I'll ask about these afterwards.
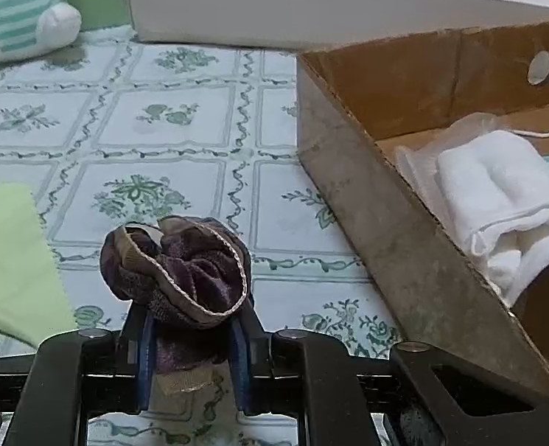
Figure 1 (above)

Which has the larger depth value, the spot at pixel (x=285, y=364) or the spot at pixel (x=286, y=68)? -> The spot at pixel (x=286, y=68)
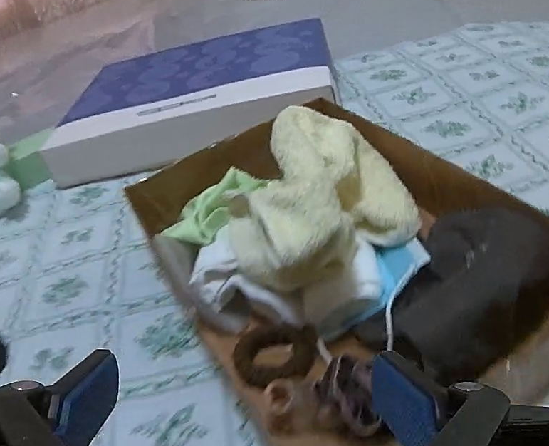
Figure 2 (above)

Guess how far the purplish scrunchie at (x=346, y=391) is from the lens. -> Around 264 millimeters
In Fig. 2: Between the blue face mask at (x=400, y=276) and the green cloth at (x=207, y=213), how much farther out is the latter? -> Around 90 millimeters
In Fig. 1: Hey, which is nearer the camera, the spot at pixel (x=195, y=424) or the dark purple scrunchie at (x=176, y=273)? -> The dark purple scrunchie at (x=176, y=273)
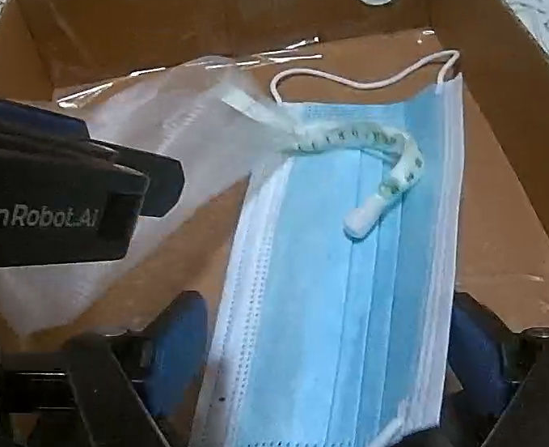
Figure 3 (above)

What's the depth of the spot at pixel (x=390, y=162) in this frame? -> Around 233 millimeters
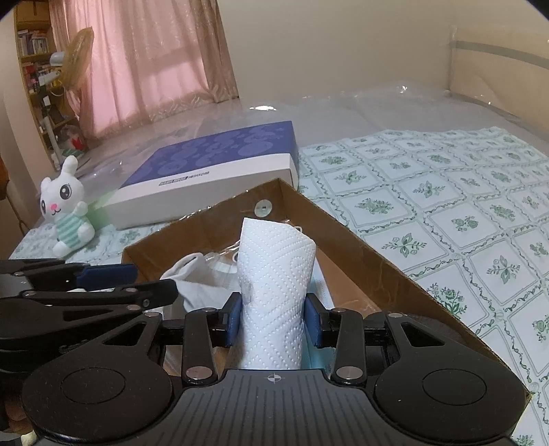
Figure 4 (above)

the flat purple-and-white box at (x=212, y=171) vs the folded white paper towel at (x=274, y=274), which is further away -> The flat purple-and-white box
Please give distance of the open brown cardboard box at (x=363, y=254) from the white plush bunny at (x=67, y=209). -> Around 512 millimeters
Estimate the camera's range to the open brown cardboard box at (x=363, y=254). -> Around 206 millimeters
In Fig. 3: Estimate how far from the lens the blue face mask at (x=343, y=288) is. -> Around 201 millimeters
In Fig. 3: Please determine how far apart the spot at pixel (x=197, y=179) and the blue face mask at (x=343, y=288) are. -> Around 76 millimeters
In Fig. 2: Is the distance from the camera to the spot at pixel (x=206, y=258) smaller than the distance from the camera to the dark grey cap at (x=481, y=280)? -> No
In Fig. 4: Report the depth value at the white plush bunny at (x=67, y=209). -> Around 377 millimeters
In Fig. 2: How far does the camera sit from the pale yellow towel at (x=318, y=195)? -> Around 312 millimeters
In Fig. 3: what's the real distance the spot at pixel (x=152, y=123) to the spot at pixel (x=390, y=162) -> Around 95 millimeters
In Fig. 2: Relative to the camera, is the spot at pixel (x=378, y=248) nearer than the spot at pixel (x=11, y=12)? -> Yes
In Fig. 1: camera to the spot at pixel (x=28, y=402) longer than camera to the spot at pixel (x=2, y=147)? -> No
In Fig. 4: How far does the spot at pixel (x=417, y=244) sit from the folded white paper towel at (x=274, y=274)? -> Around 209 millimeters
